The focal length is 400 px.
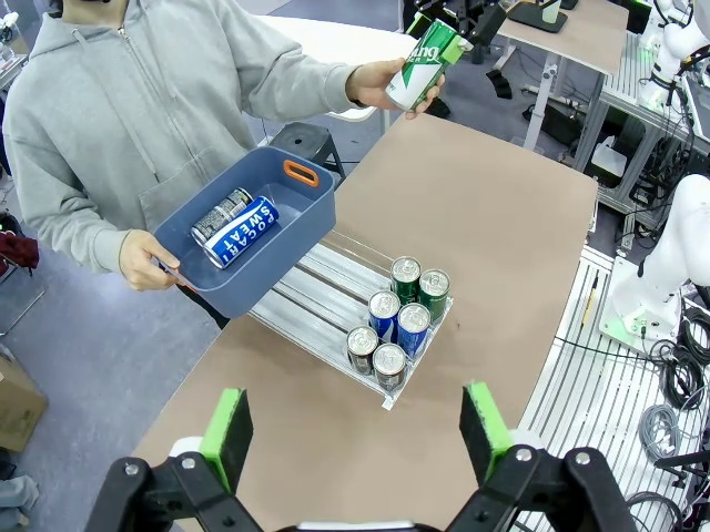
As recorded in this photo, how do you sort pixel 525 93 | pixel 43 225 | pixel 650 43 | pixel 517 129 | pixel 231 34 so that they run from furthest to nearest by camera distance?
pixel 525 93 → pixel 517 129 → pixel 650 43 → pixel 231 34 → pixel 43 225

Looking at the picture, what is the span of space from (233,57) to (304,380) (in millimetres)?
652

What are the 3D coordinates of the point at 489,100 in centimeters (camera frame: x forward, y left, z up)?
(257.3, -95.5, 120.5)

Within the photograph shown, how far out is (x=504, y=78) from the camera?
8.290 feet

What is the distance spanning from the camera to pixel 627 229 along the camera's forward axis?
70.38 inches

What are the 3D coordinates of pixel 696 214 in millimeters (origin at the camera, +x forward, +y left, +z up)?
(547, -637, 102)

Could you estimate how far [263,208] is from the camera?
2.105 ft

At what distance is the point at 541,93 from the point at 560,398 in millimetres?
1469

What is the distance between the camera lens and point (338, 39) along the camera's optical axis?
4.696 feet

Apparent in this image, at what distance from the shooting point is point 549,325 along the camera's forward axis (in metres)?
0.742

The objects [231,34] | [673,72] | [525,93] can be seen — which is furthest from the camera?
[525,93]

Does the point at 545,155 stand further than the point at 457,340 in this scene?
Yes

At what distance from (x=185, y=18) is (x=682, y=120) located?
190.2 centimetres

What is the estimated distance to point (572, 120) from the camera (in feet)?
7.788

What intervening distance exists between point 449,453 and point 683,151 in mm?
2508

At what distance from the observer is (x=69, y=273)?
2.031 meters

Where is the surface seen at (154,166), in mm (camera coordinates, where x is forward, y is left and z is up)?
(625, 354, 179)

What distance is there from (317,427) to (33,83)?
0.762 m

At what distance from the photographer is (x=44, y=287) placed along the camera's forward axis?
1990 millimetres

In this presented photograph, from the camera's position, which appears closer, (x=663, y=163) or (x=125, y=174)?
(x=125, y=174)

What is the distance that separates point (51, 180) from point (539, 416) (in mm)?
1067

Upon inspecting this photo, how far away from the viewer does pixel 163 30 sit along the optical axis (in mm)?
540

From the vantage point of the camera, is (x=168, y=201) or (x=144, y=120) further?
(x=168, y=201)
